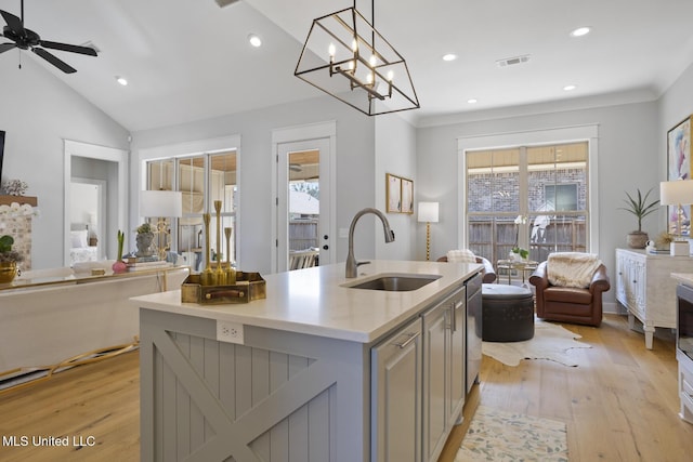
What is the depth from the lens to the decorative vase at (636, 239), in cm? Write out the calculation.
Opposite edges: (627, 239), (649, 239)
Physical size parallel to the image plane ~ 25.9 cm
Apparent size = 649 - 627 = 22 px
Focal length ~ 390 px
Distance = focal length * physical size / apparent size = 390 * 25.9 / 22 = 459.1 cm
